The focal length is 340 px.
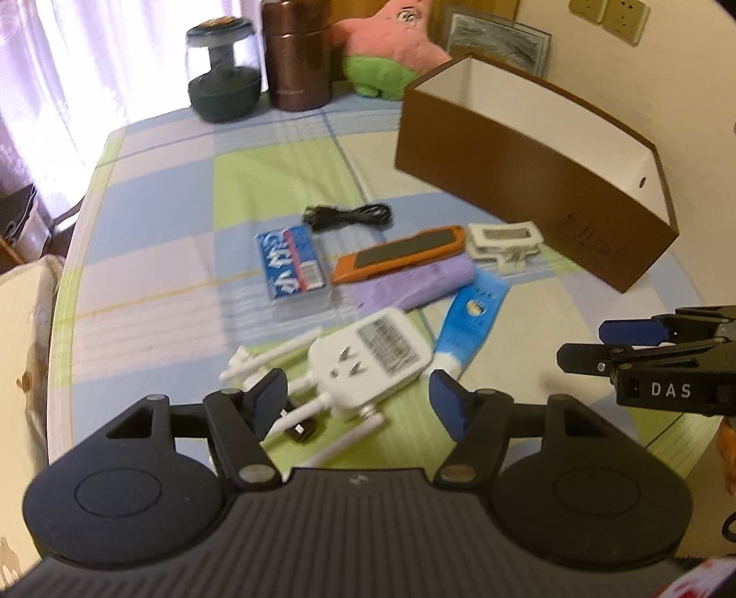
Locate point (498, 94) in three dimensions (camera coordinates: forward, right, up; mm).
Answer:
(463, 231, 326)

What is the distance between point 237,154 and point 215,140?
0.199ft

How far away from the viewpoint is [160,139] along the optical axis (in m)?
0.443

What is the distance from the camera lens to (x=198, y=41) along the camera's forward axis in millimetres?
348

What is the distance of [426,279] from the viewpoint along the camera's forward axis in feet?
0.989

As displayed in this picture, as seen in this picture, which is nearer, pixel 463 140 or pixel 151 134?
pixel 463 140

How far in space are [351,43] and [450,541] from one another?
603mm

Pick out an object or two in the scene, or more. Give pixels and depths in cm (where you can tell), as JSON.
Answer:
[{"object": "purple tube", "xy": [418, 285], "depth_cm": 30.2}, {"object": "pink plush", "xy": [391, 41], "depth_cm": 42.6}, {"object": "blue pack", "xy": [289, 264], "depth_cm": 29.2}, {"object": "black cable", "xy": [349, 215]}, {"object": "blue tube", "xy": [468, 317], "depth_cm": 29.7}, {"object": "white clip-on display", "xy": [503, 242], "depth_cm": 32.5}]

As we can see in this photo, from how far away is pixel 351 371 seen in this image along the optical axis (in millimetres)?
232

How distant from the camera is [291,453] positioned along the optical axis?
23.3cm

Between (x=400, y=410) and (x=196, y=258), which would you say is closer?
(x=400, y=410)

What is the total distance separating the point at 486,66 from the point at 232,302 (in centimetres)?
51.1

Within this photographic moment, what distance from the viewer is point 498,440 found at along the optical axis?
0.071 meters

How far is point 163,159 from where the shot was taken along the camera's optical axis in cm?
41.4

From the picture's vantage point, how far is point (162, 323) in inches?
11.13

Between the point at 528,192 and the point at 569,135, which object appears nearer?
the point at 528,192

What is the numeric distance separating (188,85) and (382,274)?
1.421 feet

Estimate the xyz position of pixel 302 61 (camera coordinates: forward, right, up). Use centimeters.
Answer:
(42.6, -8.3, 34.5)
